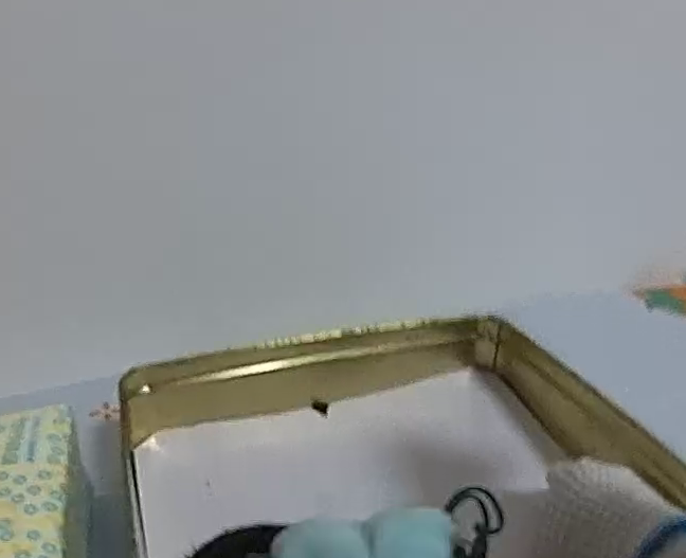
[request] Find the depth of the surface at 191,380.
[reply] 28.9 centimetres
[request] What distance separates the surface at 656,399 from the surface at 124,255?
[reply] 32.3 centimetres
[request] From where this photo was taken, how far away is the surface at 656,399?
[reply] 35.9 centimetres
